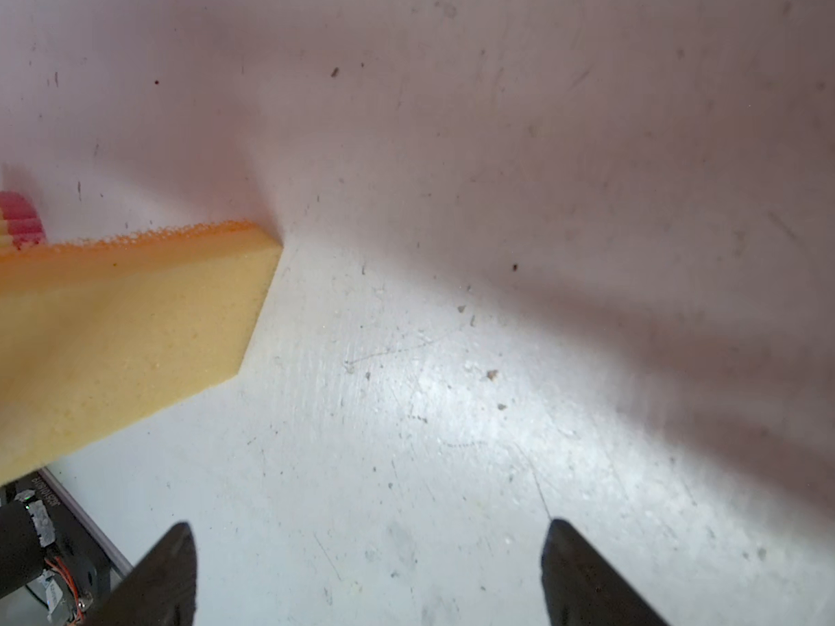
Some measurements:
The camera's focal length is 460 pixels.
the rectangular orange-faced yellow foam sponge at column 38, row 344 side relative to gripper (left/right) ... Left
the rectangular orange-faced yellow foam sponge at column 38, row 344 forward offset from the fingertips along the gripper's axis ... 4.9 centimeters
